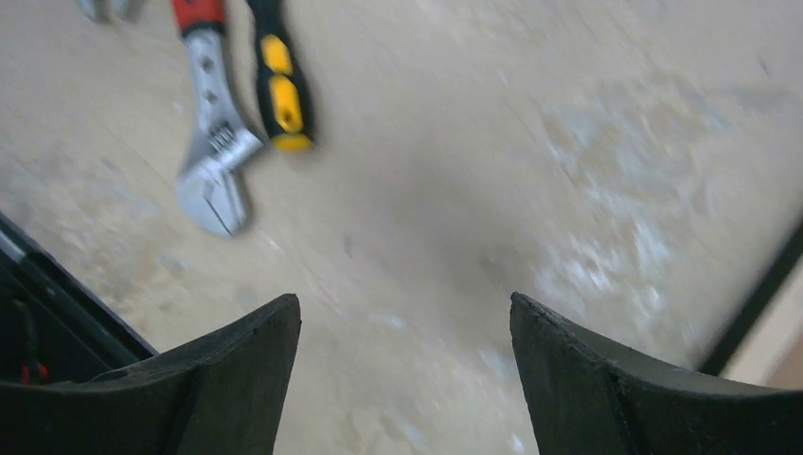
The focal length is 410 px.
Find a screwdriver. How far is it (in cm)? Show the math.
Pixel: (282, 90)
Edges: (255, 78), (301, 71)
Apparent size = √((301 − 255)² + (78 − 71)²) = 47 px
Real size ≈ 2.5 cm
Distance from the camera = focal length × real size ÷ apparent size = 410 × 2.5 ÷ 47 = 21.8 cm
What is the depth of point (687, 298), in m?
0.214
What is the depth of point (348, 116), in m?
0.245
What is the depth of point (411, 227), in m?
0.240
